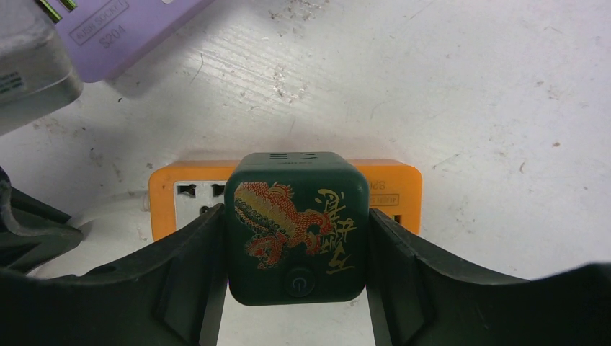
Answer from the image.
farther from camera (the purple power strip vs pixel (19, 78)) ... the purple power strip
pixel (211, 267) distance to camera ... 10.9cm
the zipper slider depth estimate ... no zipper slider visible
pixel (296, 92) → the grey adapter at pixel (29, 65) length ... 14.5cm
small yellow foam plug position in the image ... not visible
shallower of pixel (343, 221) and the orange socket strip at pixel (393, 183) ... pixel (343, 221)
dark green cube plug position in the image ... (297, 227)
